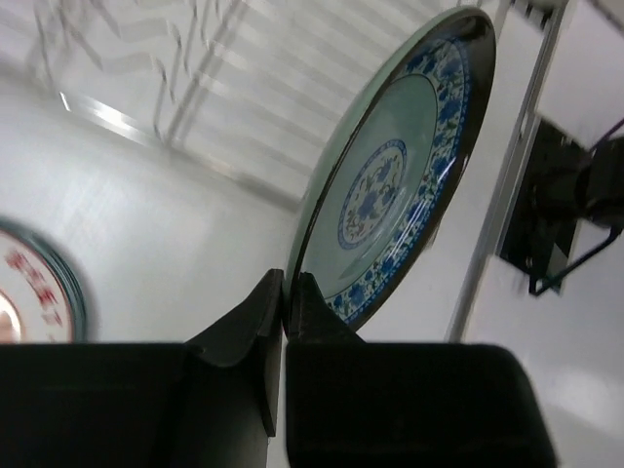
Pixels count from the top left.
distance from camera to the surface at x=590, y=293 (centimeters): 51
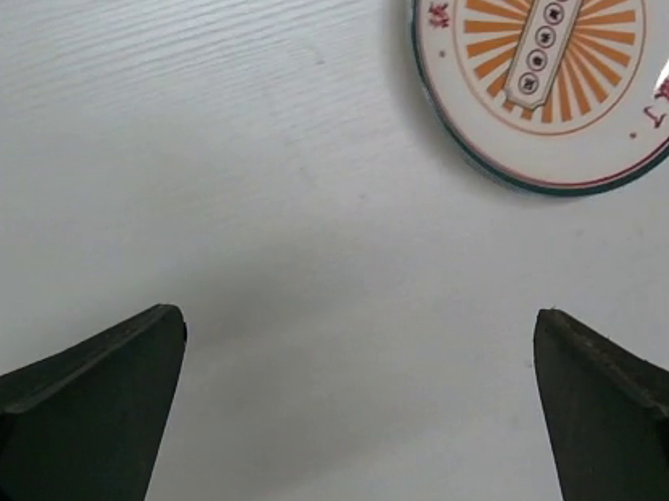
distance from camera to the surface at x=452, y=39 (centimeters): 31
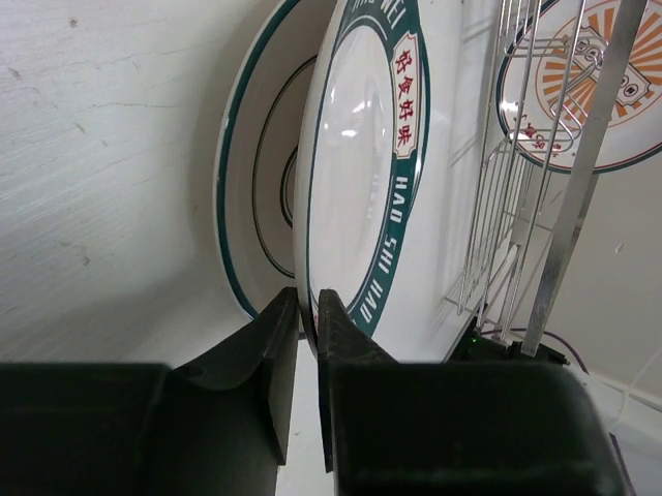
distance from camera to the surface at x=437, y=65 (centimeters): 29
